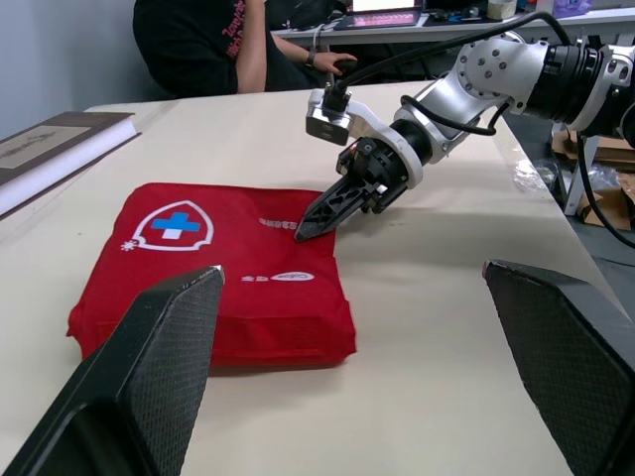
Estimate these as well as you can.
> Say the depth of the black shirt at (213, 45). (Unit: cm)
91.0 centimetres
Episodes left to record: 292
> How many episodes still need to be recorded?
292 episodes
> The surface at (587, 272) is how far from the camera (cm)?
28.9 centimetres
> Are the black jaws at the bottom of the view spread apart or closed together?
They are spread wide apart.
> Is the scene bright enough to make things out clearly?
Yes, the scene is well lit and the main objects are easy to see.
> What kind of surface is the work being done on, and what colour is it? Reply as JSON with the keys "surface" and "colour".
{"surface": "table", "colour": "off-white"}
